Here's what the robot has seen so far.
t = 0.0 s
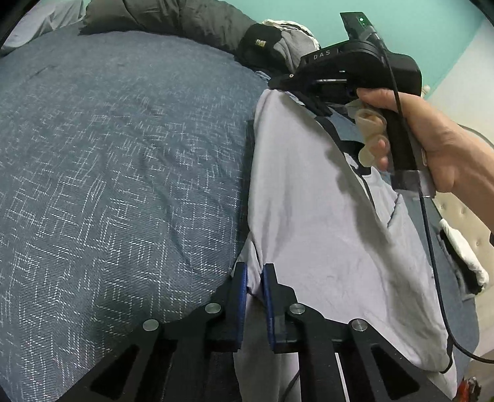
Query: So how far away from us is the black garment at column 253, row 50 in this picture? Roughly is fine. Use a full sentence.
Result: The black garment at column 253, row 50 sits 480 millimetres from the camera.
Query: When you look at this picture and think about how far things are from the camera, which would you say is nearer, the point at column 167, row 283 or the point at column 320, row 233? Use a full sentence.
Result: Between the point at column 320, row 233 and the point at column 167, row 283, the nearer to the camera turns out to be the point at column 167, row 283.
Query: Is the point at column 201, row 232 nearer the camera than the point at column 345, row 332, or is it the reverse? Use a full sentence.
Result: Of the point at column 201, row 232 and the point at column 345, row 332, nearest the camera position is the point at column 345, row 332.
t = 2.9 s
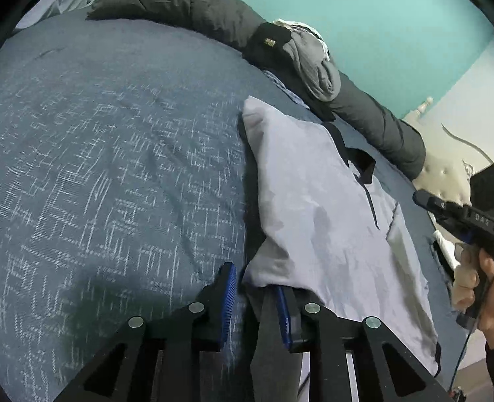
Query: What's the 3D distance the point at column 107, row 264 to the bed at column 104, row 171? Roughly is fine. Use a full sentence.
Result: The vector from the point at column 107, row 264 to the bed at column 104, row 171 has a length of 65 millimetres.
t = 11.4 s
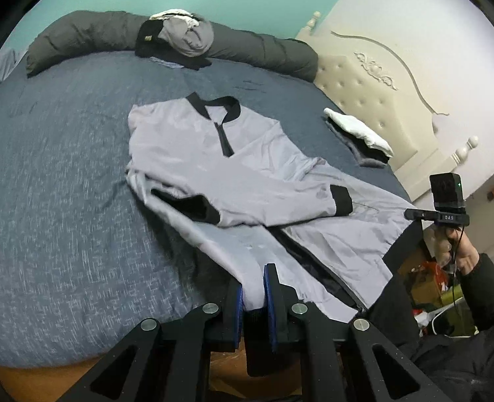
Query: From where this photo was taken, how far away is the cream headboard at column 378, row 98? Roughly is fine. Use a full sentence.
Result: The distance from the camera to the cream headboard at column 378, row 98 comes out to 889 millimetres.
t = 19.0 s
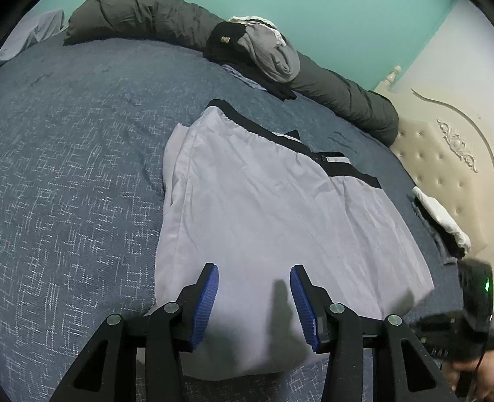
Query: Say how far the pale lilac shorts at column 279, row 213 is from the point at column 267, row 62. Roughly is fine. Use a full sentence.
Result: A string stretched from the pale lilac shorts at column 279, row 213 to the point at column 267, row 62 would measure 628 millimetres.
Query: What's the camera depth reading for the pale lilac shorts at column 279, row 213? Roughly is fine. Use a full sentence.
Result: Seen from the camera, the pale lilac shorts at column 279, row 213 lie at a depth of 206 millimetres.
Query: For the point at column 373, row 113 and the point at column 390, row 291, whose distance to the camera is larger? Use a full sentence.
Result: Between the point at column 373, row 113 and the point at column 390, row 291, the greater distance from the camera belongs to the point at column 373, row 113.
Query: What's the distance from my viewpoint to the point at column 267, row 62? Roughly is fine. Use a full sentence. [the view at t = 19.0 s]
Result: The point at column 267, row 62 appears at a camera distance of 589 millimetres.
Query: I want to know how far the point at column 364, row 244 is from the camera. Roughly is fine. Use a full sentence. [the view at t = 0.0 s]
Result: The distance from the camera to the point at column 364, row 244 is 195 millimetres.
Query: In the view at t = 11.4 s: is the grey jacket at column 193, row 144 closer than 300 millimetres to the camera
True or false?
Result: false
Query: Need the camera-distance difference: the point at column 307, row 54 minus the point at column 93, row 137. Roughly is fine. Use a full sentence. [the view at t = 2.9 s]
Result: Relative to the point at column 93, row 137, the point at column 307, row 54 is further back by 376 millimetres.
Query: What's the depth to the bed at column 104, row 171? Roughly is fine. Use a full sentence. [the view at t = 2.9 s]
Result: The range from the camera to the bed at column 104, row 171 is 115 millimetres.
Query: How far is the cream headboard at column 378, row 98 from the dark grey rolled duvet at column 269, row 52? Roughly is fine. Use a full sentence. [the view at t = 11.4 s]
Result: The cream headboard at column 378, row 98 and the dark grey rolled duvet at column 269, row 52 are 697 millimetres apart.
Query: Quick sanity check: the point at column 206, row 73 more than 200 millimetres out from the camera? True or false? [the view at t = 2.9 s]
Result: true
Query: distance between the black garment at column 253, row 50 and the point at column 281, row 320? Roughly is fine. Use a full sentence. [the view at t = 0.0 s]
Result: The direct distance between the black garment at column 253, row 50 and the point at column 281, row 320 works out to 644 millimetres.
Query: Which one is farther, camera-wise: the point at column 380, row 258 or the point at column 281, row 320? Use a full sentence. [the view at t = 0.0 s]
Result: Comparing how far the point at column 380, row 258 and the point at column 281, row 320 are from the camera, the farther is the point at column 380, row 258.
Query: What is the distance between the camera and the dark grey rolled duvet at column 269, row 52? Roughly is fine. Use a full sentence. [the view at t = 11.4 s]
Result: The estimated depth of the dark grey rolled duvet at column 269, row 52 from the camera is 986 millimetres.
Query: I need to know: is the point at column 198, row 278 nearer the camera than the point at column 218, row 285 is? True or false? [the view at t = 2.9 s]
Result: false
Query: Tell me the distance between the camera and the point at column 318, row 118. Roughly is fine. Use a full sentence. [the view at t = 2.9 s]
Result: From the lens, the point at column 318, row 118 is about 541 millimetres away.
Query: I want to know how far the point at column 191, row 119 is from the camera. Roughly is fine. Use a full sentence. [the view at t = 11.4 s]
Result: The camera sees the point at column 191, row 119 at a depth of 485 millimetres.
